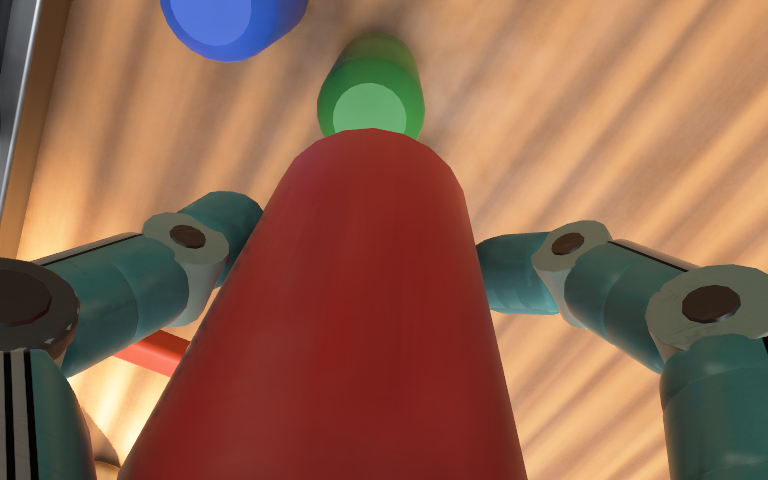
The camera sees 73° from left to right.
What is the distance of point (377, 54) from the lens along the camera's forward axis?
10.22 inches

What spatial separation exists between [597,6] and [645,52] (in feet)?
0.149

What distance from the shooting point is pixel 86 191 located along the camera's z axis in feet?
1.293

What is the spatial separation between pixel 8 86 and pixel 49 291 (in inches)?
12.91

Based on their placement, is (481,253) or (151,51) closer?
(481,253)

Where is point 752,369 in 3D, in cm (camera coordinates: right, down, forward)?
(4.4, 1.5, 6.2)

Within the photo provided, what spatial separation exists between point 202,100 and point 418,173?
28.7 centimetres

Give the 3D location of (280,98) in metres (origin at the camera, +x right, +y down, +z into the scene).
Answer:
(-0.071, -0.097, 0.358)

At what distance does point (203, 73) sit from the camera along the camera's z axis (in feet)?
1.153

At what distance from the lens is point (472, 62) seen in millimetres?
345

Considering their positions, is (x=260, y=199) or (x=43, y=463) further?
(x=260, y=199)

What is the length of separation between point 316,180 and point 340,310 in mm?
48

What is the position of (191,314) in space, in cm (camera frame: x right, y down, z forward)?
(-3.7, 1.4, 10.2)

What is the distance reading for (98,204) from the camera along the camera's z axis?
1.309ft

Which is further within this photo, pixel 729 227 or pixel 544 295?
pixel 729 227

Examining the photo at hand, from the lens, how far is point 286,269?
79mm

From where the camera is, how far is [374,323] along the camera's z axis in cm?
6.7

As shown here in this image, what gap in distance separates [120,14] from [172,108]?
0.064 meters

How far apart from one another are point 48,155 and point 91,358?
0.372 m

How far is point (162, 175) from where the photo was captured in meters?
0.387

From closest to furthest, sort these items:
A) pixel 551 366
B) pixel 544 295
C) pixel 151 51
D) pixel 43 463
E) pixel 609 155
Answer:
pixel 43 463 → pixel 544 295 → pixel 151 51 → pixel 609 155 → pixel 551 366

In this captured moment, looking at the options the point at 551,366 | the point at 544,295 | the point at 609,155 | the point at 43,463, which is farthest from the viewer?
the point at 551,366

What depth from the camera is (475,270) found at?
102 millimetres
